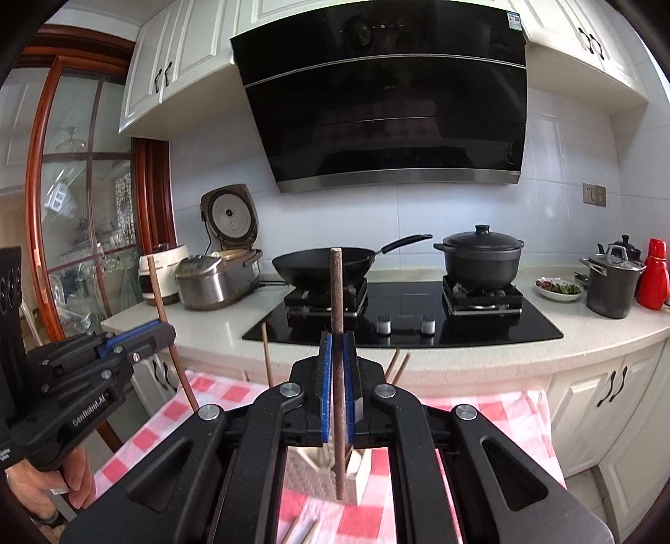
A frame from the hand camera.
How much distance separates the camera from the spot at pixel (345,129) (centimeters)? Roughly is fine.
72 cm.
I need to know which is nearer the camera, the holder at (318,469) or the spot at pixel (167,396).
The holder at (318,469).
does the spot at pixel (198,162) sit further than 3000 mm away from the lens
No.
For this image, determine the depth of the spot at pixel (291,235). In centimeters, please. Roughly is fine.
107 cm.
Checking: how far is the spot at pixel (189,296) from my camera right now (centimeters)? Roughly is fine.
80 cm.
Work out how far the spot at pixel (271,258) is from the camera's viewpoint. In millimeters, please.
1121 mm.
